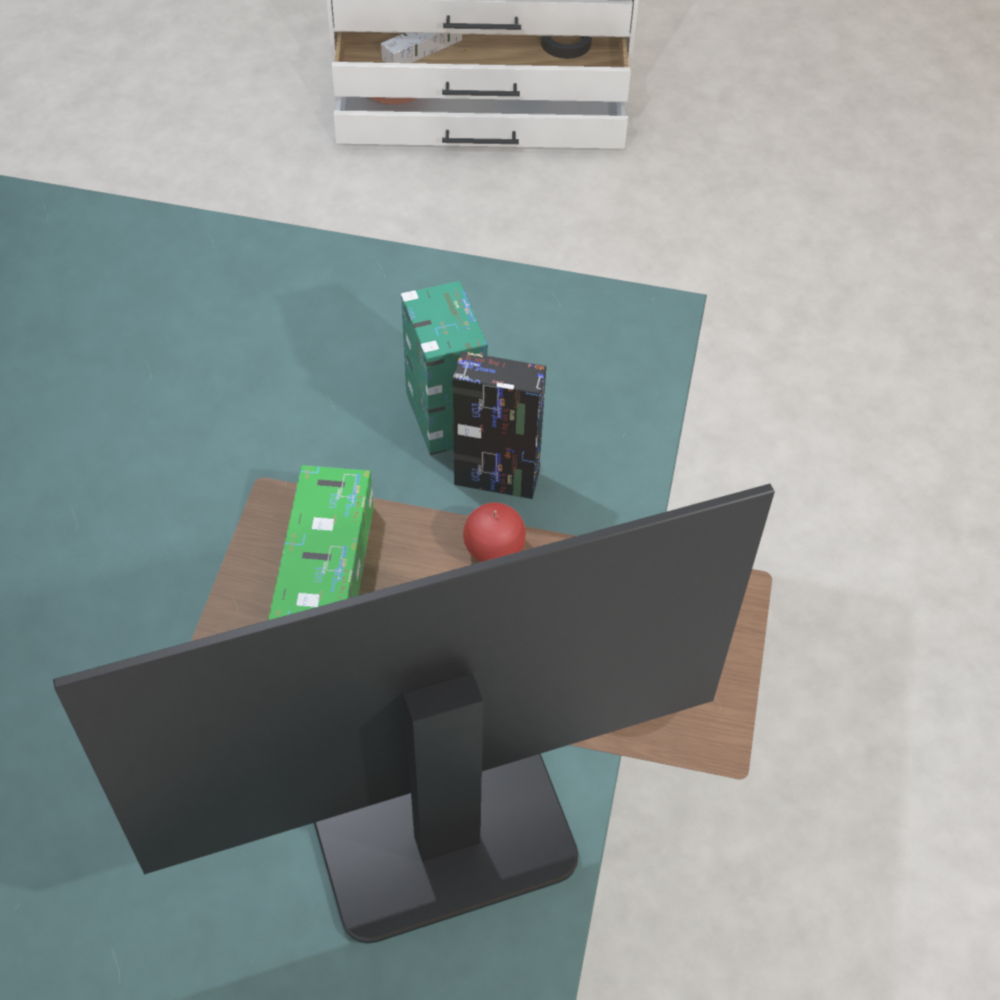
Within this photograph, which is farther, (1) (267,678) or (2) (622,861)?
(2) (622,861)

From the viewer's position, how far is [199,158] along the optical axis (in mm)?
2943

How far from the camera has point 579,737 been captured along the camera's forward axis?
4.062 feet

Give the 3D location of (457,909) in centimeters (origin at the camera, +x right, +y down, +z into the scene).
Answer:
(-3.7, 36.0, 124.6)

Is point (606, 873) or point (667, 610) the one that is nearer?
point (667, 610)

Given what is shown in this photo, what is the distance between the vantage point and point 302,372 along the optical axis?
1625mm

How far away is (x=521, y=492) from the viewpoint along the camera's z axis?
1518 millimetres

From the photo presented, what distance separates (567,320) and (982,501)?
1104mm

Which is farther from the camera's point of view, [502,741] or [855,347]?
[855,347]

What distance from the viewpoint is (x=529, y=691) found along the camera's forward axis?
1137 millimetres

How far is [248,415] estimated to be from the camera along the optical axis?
158.6 centimetres

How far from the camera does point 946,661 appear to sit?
7.436ft

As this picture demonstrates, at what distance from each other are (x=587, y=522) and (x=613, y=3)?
66.60 inches

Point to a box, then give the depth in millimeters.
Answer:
(497, 424), 1435 millimeters

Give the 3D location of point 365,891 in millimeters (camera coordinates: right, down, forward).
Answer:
(-119, 346, 1254)

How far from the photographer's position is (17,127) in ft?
9.810

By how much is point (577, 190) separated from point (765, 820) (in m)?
1.391

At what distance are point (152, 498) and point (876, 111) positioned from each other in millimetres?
2133
